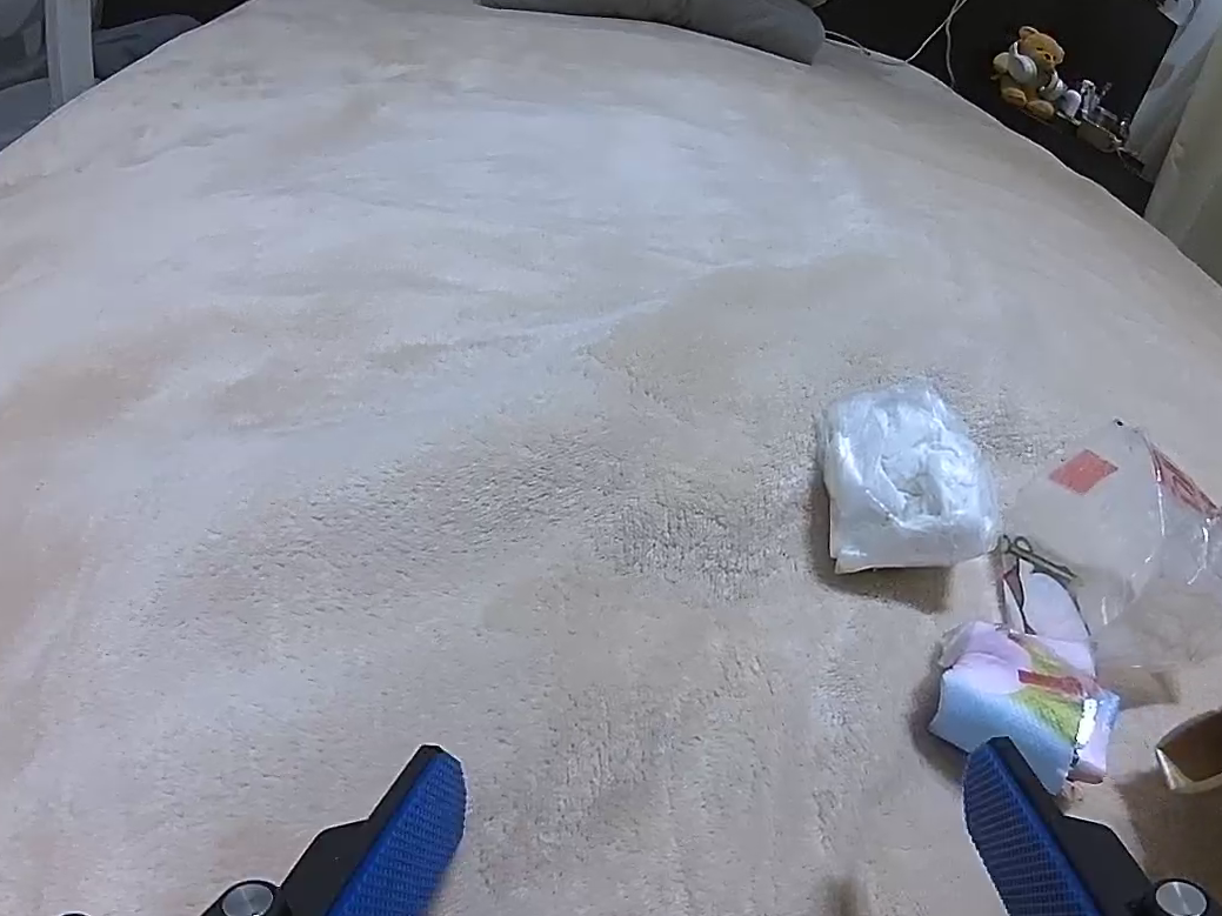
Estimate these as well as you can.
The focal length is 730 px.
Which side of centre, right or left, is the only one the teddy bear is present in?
right

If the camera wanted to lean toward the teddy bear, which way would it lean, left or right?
right

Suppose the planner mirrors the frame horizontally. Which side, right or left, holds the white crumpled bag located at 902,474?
left

